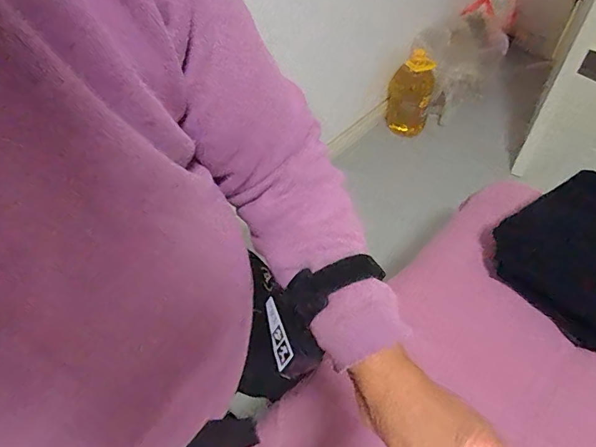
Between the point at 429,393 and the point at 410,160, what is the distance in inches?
62.49

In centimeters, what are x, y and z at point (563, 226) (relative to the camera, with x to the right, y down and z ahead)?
(49.9, 0.4, 77.5)

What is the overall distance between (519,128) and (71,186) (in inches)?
69.26

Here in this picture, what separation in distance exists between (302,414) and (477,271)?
0.411m

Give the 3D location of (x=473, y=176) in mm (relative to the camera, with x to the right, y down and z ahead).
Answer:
(716, -193, 1696)

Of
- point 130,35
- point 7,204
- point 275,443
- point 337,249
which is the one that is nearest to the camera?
point 7,204

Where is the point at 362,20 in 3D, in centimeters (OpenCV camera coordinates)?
(25.4, -78.6, 162.1)

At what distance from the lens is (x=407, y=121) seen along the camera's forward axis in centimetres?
171.2

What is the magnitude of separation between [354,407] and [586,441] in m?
0.378

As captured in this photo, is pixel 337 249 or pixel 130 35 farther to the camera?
pixel 337 249

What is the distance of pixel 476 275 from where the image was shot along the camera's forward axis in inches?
31.99

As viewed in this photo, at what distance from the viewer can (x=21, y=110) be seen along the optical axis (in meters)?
0.156

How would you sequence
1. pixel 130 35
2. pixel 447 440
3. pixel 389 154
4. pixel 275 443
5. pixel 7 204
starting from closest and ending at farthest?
pixel 7 204 < pixel 130 35 < pixel 447 440 < pixel 275 443 < pixel 389 154

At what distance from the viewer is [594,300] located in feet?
2.315

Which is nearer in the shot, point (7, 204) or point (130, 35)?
point (7, 204)

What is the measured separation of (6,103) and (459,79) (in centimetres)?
170.6

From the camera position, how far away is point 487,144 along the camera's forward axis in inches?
64.78

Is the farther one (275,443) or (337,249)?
(275,443)

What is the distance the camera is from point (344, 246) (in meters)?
0.332

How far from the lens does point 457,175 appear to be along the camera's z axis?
1.691 meters

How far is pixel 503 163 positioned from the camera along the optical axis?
164.1cm

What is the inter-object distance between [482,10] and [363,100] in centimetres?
57.2

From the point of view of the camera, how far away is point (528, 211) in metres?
0.813
